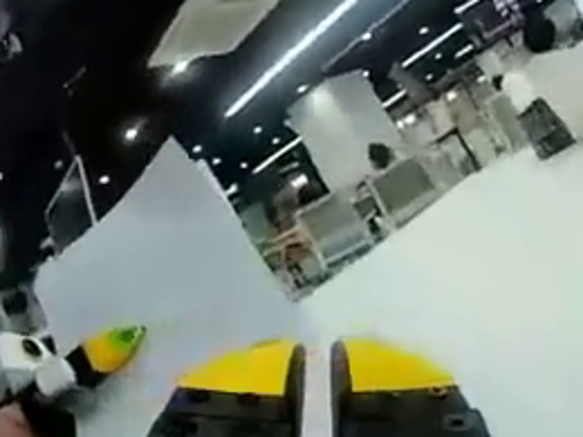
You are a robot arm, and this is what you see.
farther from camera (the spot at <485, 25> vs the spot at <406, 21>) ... The spot at <406, 21>
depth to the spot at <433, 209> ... 103.7 cm
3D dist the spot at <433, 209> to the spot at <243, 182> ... 453.5 cm
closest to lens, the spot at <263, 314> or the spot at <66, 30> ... The spot at <263, 314>
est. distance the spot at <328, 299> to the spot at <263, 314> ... 40.2 cm
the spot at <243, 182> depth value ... 546.8 cm
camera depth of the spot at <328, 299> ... 72.0 cm
